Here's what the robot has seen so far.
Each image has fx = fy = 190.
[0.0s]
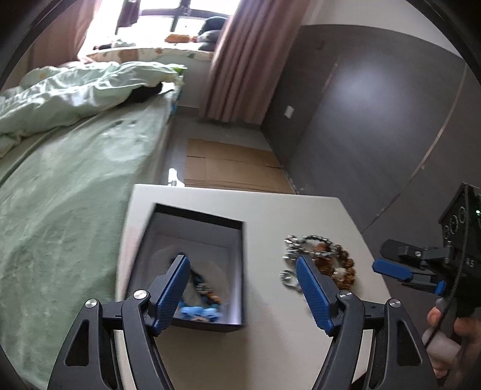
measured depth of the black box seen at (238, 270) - 17.3 centimeters
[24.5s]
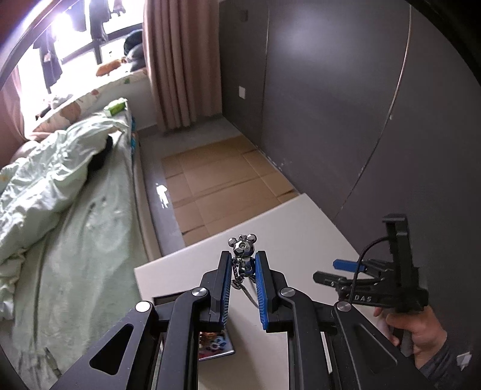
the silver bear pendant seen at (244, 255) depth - 12.8 centimeters
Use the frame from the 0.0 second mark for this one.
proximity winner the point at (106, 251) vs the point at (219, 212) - The point at (106, 251)
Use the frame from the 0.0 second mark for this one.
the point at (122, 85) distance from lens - 42.8 centimeters
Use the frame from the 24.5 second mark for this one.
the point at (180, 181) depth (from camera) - 110.1 centimeters
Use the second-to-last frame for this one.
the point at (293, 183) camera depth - 118.0 centimeters
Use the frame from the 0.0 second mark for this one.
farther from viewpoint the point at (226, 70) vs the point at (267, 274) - The point at (226, 70)
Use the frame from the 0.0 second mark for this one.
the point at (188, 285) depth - 18.6 centimeters
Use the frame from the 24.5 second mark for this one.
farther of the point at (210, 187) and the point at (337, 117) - The point at (210, 187)
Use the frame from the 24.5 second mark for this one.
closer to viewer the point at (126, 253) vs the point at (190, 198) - The point at (126, 253)
